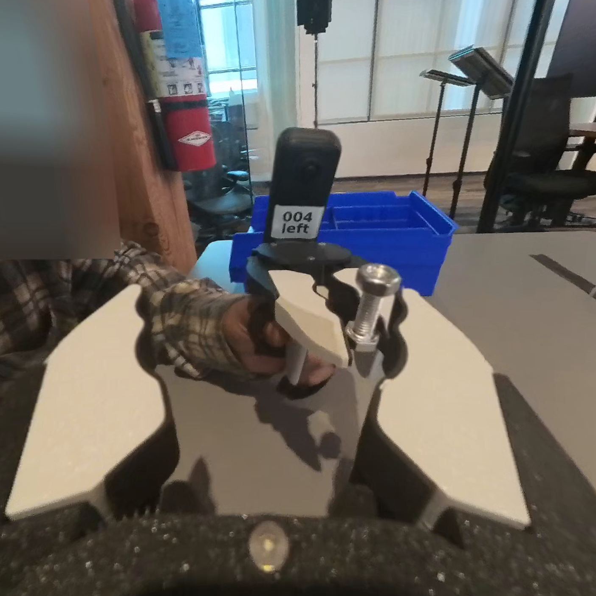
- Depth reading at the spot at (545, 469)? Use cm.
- It's about 6.7 centimetres away.
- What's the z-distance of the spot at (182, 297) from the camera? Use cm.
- Roughly 34.5 centimetres.
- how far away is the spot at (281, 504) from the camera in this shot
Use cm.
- Maybe 23.7 centimetres.
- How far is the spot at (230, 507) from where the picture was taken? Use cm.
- Estimated at 23.4 centimetres.
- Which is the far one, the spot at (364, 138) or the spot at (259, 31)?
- The more distant is the spot at (364, 138).
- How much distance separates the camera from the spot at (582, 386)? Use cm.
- Around 34.1 centimetres.
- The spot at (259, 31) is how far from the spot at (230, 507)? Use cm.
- About 482.7 centimetres apart.
